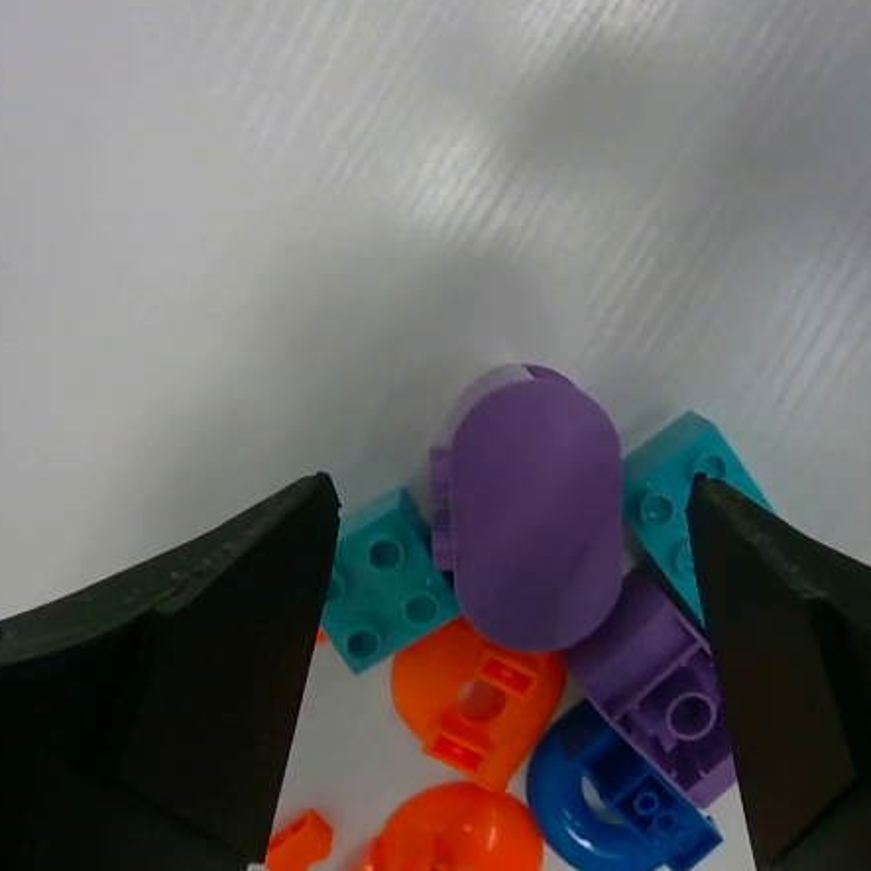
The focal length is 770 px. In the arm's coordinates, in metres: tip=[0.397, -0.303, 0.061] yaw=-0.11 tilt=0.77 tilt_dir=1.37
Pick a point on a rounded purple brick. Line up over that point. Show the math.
Rounded purple brick: at (533, 508)
Going straight down, the gripper lands at: (505, 475)
Error right in the picture ~ 0.006 m
Error up in the picture ~ -0.007 m
Picture right, in the arm's axes = (cos(yaw), sin(yaw)) = (cos(-0.11), sin(-0.11)) = (0.994, -0.110)
Picture up, in the arm's axes = (-sin(yaw), cos(yaw)) = (0.110, 0.994)
Move = error right * picture right + error up * picture up = 0.006 * (0.994, -0.110) + (-0.007) * (0.110, 0.994) = (0.005, -0.008) m
Target = tip + move = (0.397, -0.303) + (0.005, -0.008) = (0.402, -0.311) m
Length of the move = sqrt(0.005**2 + (-0.008)**2) = 0.009 m
Lined up before the move (within 0.02 m)? 0.009 < 0.02, so yes
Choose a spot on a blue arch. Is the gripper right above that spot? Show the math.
Blue arch: at (616, 793)
Going straight down, the gripper lands at: (505, 475)
Error right in the picture ~ 0.028 m
Error up in the picture ~ -0.086 m
Picture right, in the arm's axes = (cos(yaw), sin(yaw)) = (cos(-0.11), sin(-0.11)) = (0.994, -0.110)
Picture up, in the arm's axes = (-sin(yaw), cos(yaw)) = (0.110, 0.994)
Move = error right * picture right + error up * picture up = 0.028 * (0.994, -0.110) + (-0.086) * (0.110, 0.994) = (0.018, -0.089) m
Target = tip + move = (0.397, -0.303) + (0.018, -0.089) = (0.415, -0.392) m
Length of the move = sqrt(0.018**2 + (-0.089)**2) = 0.091 m
Lined up (within 0.02 m)? 0.091 >= 0.02, so no
